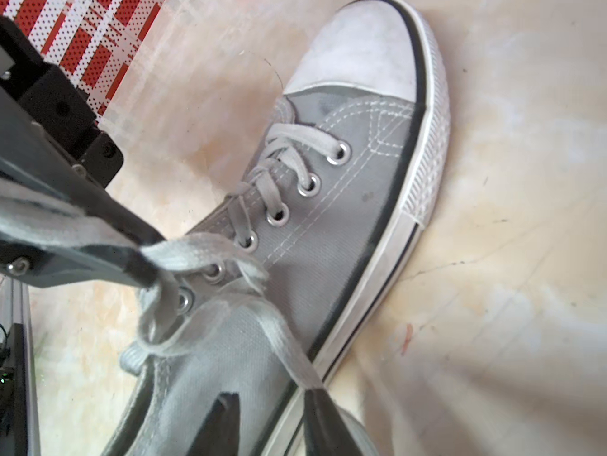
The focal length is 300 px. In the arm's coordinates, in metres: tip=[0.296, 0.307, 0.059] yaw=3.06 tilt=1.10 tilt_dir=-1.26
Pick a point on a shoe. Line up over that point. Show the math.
Shoe: pixel (338, 200)
Spot straight below the gripper: (296, 416)
Offset right in the picture ≈ 0.029 m
Offset up in the picture ≈ 0.068 m
Picture right, in the arm's axes = (cos(yaw), sin(yaw)) = (cos(3.06), sin(3.06)) = (-0.997, 0.082)
Picture up, in the arm's axes = (-sin(yaw), cos(yaw)) = (-0.082, -0.997)
Move = offset right * picture right + offset up * picture up = 0.029 * (-0.997, 0.082) + 0.068 * (-0.082, -0.997) = (-0.034, -0.065) m
Target = tip + move = (0.296, 0.307) + (-0.034, -0.065) = (0.262, 0.242) m
Length of the move = sqrt((-0.034)^2 + (-0.065)^2) = 0.073 m
Lined up before the move (within 0.02 m)? 0.073 >= 0.02, so no
